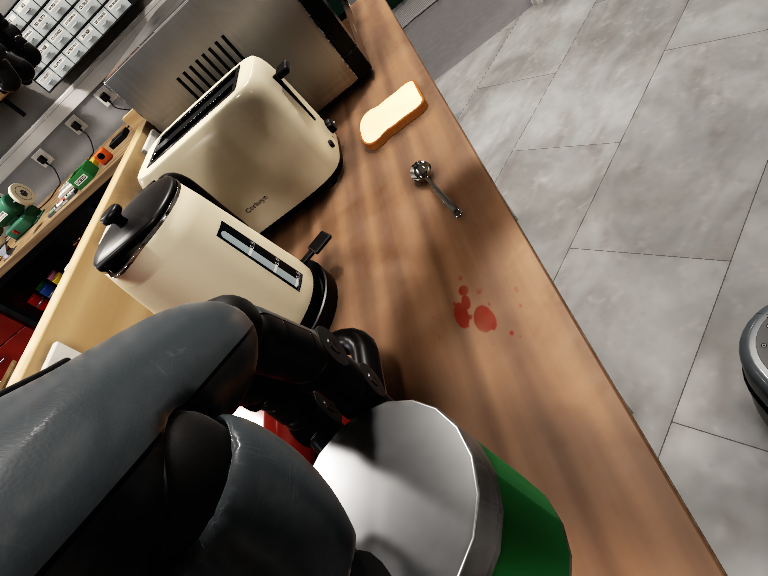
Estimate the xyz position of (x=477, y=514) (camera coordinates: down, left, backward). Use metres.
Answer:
(0.063, -0.026, -0.140)

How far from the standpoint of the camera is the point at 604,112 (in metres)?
1.86

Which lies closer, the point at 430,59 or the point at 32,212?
the point at 32,212

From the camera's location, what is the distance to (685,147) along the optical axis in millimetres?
1553

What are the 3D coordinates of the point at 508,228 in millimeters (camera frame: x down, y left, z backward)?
(-59, -123, -498)

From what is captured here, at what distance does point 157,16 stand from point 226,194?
1.784 feet

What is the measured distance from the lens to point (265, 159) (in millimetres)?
726

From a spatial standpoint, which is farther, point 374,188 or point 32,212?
point 32,212

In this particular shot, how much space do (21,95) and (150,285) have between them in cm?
277.4

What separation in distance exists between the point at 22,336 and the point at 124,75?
2559mm

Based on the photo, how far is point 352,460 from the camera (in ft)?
0.58

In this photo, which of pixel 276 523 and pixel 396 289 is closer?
pixel 276 523

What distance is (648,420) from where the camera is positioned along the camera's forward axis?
3.870 ft

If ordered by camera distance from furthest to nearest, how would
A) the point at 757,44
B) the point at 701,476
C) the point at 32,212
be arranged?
the point at 32,212
the point at 757,44
the point at 701,476

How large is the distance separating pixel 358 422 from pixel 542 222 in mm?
1667

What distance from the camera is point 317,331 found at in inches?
6.77

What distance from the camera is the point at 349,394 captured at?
0.592 feet

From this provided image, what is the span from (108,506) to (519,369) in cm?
37.0

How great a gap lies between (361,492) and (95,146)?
3.14 m

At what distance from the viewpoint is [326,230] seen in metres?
0.72

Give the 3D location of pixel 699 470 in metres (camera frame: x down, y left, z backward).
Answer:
(0.385, -0.666, -1.065)

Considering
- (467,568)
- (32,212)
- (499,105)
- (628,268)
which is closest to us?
(467,568)

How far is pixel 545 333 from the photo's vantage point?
40.6cm
